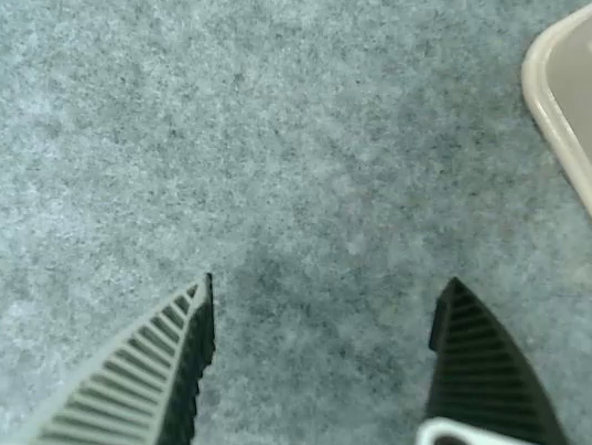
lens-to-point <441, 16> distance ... 160 mm
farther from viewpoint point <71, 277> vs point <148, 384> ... Point <71, 277>
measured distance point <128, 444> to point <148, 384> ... 12 mm
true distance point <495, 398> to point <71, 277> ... 126 mm
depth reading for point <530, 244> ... 166 mm
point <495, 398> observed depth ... 87 mm
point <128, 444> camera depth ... 77 mm
